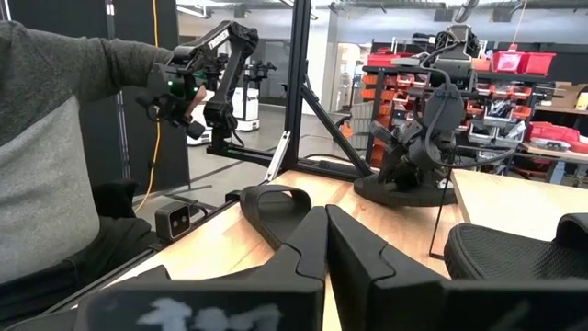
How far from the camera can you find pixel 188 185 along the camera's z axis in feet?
8.236

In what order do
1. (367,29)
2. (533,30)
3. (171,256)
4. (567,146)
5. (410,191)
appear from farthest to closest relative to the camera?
(367,29)
(533,30)
(567,146)
(410,191)
(171,256)

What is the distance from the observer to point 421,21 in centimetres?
400.4

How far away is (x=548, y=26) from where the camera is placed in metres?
3.246

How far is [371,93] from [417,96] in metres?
0.514

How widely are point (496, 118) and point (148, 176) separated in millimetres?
2397

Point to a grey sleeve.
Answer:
(110,66)

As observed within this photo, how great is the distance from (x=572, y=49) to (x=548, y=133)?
6.839ft

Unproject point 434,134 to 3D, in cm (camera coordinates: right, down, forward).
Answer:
(25.2, -5.8, 53.5)

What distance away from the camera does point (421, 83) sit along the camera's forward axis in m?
1.937

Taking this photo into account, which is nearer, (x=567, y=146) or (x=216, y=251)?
(x=216, y=251)

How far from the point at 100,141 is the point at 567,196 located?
2.247m

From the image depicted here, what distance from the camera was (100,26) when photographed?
5.833ft

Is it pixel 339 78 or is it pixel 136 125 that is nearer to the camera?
pixel 136 125

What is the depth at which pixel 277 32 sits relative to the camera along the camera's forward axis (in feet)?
14.818

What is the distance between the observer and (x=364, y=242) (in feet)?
0.242

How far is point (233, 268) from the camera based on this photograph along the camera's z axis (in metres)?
0.409

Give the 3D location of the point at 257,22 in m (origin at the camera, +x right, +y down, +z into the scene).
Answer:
(-0.587, -2.254, 4.617)
